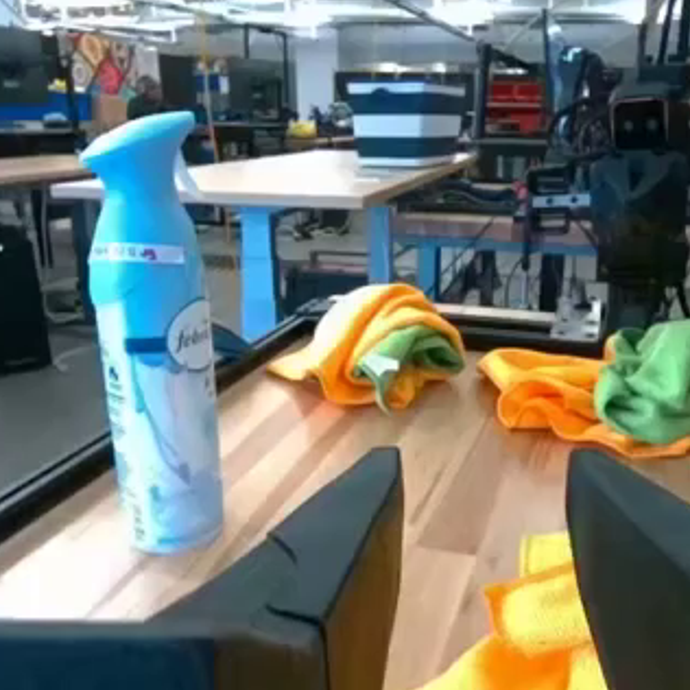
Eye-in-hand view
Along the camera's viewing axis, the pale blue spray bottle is 14.4 inches out.
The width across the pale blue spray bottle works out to 2.3 inches.
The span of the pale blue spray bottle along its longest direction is 9.3 inches.
